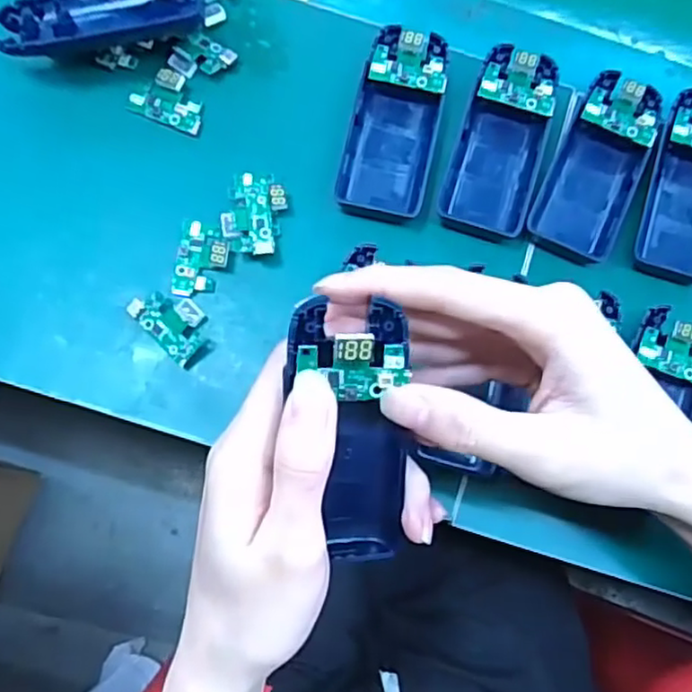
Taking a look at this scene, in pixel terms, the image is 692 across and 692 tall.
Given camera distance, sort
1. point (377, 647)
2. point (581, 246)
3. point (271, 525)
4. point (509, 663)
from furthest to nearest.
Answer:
1. point (377, 647)
2. point (509, 663)
3. point (581, 246)
4. point (271, 525)

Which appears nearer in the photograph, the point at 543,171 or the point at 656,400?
the point at 656,400

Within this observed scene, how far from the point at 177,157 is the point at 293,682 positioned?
0.349 meters

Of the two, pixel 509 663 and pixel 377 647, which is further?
pixel 377 647

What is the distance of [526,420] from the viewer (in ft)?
0.705

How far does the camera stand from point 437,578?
421 millimetres

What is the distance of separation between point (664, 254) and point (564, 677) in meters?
0.278

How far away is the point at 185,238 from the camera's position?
355 mm

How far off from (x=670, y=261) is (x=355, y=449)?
0.689 feet

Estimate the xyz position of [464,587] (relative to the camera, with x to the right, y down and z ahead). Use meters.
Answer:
(0.078, 0.158, 0.414)

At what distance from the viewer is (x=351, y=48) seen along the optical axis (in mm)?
385

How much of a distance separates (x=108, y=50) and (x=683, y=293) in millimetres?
331

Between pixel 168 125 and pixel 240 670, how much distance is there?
27.7 centimetres

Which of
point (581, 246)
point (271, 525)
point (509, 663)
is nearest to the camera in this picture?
point (271, 525)

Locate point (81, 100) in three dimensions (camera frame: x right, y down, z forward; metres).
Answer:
(-0.138, -0.128, 0.378)

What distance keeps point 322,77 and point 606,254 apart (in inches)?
7.16

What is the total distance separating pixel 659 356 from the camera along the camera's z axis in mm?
319

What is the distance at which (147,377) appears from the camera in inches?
13.41

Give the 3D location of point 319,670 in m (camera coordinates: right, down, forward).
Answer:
(-0.019, 0.230, 0.452)

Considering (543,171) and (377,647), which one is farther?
(377,647)

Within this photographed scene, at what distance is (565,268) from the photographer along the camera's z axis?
346mm

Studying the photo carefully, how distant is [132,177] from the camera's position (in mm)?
367

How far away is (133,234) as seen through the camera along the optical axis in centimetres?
36.1
